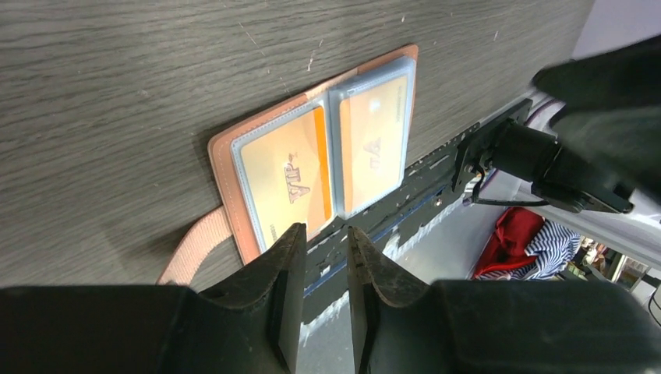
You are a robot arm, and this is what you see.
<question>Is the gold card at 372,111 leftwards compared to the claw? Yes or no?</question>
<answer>No</answer>
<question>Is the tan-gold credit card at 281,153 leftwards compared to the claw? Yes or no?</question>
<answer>Yes</answer>
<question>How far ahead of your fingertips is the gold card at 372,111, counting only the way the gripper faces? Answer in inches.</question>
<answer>3.2 in.</answer>
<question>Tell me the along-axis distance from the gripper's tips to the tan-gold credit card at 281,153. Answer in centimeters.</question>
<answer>Estimated 4.3 cm.</answer>
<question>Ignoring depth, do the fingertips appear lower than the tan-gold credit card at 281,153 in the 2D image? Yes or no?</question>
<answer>Yes.</answer>
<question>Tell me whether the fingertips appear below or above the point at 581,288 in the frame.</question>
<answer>In the frame, the fingertips are above the point at 581,288.</answer>
